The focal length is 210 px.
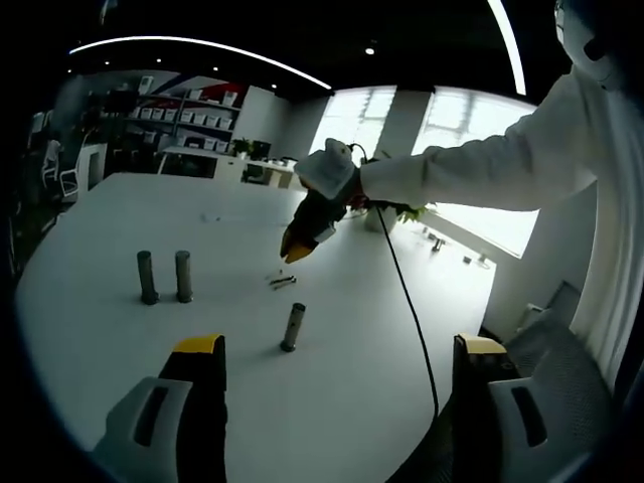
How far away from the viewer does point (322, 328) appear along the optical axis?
0.272 metres

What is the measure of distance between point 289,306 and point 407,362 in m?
0.185

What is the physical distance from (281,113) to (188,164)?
2751mm

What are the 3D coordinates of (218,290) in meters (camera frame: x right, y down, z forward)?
(-0.165, 0.063, 0.265)

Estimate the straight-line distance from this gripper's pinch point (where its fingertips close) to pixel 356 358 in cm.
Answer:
14.8

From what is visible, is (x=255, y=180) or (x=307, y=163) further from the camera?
(x=255, y=180)

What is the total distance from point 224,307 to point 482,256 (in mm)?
1678

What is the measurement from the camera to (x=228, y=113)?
3.968 m

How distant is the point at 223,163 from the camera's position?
7.965ft

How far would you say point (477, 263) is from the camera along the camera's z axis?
1.149m

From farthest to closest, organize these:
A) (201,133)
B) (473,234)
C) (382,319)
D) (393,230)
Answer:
(201,133)
(473,234)
(393,230)
(382,319)

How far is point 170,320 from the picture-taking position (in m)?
0.179

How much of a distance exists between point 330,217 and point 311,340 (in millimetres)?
174

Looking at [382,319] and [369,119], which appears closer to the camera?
[382,319]

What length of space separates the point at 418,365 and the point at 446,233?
234.2cm

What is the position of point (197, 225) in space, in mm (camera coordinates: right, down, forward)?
(-317, -46, 416)

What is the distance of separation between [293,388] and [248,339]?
7.7 cm

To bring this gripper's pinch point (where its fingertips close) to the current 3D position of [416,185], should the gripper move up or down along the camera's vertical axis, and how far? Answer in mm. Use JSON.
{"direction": "up", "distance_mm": 145}

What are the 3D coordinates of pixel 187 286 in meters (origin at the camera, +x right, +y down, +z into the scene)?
(-0.181, 0.049, 0.212)

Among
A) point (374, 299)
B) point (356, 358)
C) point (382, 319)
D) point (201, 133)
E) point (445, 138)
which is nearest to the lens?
point (356, 358)

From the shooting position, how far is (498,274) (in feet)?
5.876

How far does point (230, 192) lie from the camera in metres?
0.769

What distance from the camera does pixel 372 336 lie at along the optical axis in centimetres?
28.7

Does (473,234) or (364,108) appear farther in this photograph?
(364,108)

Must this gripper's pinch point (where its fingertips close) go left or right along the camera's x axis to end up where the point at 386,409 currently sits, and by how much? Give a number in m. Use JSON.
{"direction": "right", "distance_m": 0.051}

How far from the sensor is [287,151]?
4774mm

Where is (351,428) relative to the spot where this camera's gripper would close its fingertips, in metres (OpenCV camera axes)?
(0.012, 0.112, 0.029)
